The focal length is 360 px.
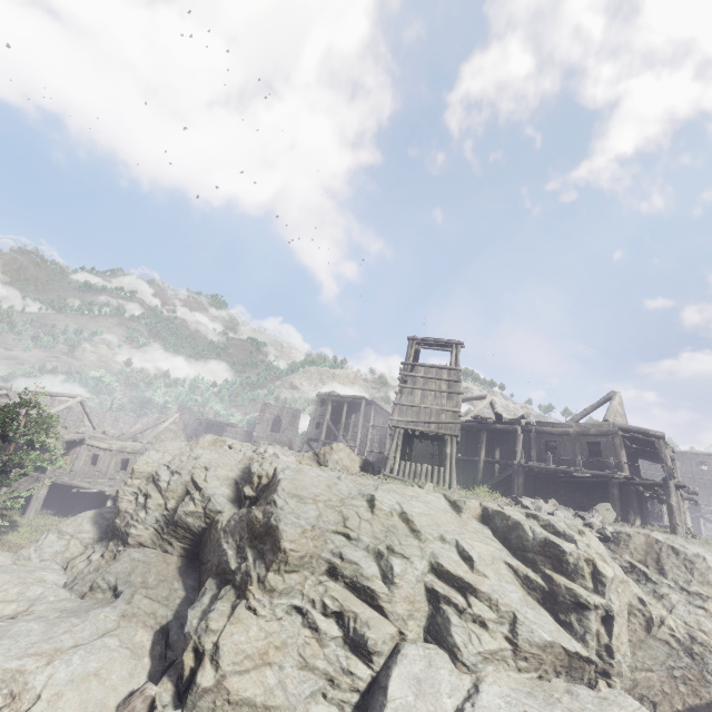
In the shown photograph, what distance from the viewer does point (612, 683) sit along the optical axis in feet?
32.4

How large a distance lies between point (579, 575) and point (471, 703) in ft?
16.0

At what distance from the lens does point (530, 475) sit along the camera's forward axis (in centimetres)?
2300

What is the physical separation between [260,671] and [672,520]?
18.6 m

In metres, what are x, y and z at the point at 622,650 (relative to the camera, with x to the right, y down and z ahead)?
(7.49, 8.27, 10.01)

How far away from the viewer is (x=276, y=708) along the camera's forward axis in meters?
7.70

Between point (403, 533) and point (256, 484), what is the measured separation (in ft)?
17.7

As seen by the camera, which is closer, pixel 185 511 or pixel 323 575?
pixel 323 575

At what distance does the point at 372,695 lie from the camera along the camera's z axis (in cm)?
807

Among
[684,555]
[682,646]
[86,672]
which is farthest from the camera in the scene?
[684,555]

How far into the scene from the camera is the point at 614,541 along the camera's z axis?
12.6 meters

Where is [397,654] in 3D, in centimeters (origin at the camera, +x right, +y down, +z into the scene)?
(101, 720, 858)

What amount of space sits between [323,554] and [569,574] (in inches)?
285

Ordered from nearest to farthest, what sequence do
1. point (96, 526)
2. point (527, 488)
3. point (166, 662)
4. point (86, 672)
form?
1. point (86, 672)
2. point (166, 662)
3. point (96, 526)
4. point (527, 488)

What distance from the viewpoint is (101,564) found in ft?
41.8

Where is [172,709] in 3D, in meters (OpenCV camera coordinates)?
(-4.03, 7.78, 7.84)

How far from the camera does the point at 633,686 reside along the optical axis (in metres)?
10.0

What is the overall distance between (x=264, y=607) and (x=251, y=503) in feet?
12.8

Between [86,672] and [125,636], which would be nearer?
[86,672]

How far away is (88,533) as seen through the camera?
47.4ft

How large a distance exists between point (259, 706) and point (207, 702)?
3.66 feet

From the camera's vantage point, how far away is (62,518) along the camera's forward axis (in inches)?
981

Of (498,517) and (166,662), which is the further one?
(498,517)
